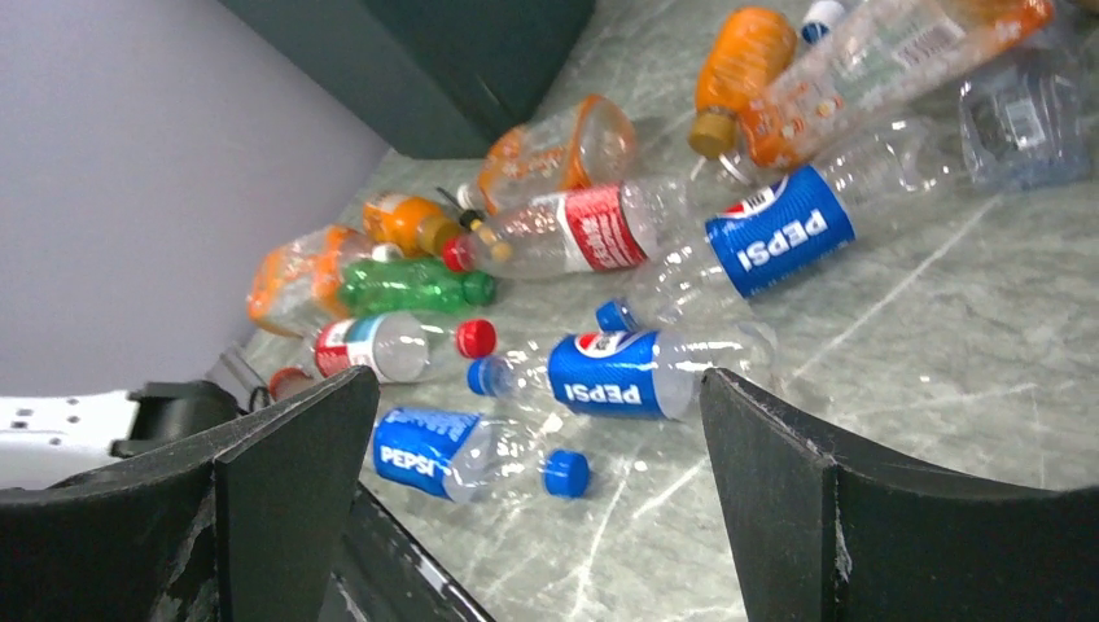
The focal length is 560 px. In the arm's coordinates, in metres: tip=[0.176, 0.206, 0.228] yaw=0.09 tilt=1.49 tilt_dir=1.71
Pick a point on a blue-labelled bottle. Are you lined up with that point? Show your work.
Blue-labelled bottle: pixel (467, 456)
Where the gripper would land, going straight down: (763, 543)
Error right in the picture ≈ -0.185 m
Error up in the picture ≈ 0.071 m
Picture right, in the arm's axes = (cos(yaw), sin(yaw)) = (cos(0.09), sin(0.09)) = (0.996, 0.090)
Picture up, in the arm's axes = (-sin(yaw), cos(yaw)) = (-0.090, 0.996)
Move = error right · picture right + error up · picture up = -0.185 · (0.996, 0.090) + 0.071 · (-0.090, 0.996) = (-0.191, 0.054) m
Goal = tip + move = (0.176, 0.206) + (-0.191, 0.054) = (-0.015, 0.260) m
Distance to move = √((-0.191)² + 0.054²) = 0.198 m
Lined up (within 0.02 m)? 0.198 ≥ 0.02, so no
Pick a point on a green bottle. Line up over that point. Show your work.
Green bottle: pixel (406, 284)
Where the gripper would land, going straight down: (763, 543)
Error right in the picture ≈ -0.266 m
Error up in the picture ≈ 0.245 m
Picture right, in the arm's axes = (cos(yaw), sin(yaw)) = (cos(0.09), sin(0.09)) = (0.996, 0.090)
Picture up, in the arm's axes = (-sin(yaw), cos(yaw)) = (-0.090, 0.996)
Move = error right · picture right + error up · picture up = -0.266 · (0.996, 0.090) + 0.245 · (-0.090, 0.996) = (-0.287, 0.220) m
Goal = tip + move = (0.176, 0.206) + (-0.287, 0.220) = (-0.111, 0.426) m
Distance to move = √((-0.287)² + 0.220²) = 0.362 m
Lined up before moving (within 0.02 m)? 0.362 ≥ 0.02, so no
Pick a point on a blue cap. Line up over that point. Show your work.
Blue cap: pixel (566, 476)
Where the gripper would land, going straight down: (763, 543)
Error right in the picture ≈ -0.107 m
Error up in the picture ≈ 0.047 m
Picture right, in the arm's axes = (cos(yaw), sin(yaw)) = (cos(0.09), sin(0.09)) = (0.996, 0.090)
Picture up, in the arm's axes = (-sin(yaw), cos(yaw)) = (-0.090, 0.996)
Move = error right · picture right + error up · picture up = -0.107 · (0.996, 0.090) + 0.047 · (-0.090, 0.996) = (-0.111, 0.037) m
Goal = tip + move = (0.176, 0.206) + (-0.111, 0.037) = (0.065, 0.243) m
Distance to move = √((-0.111)² + 0.037²) = 0.117 m
Lined up before moving (within 0.02 m)? 0.117 ≥ 0.02, so no
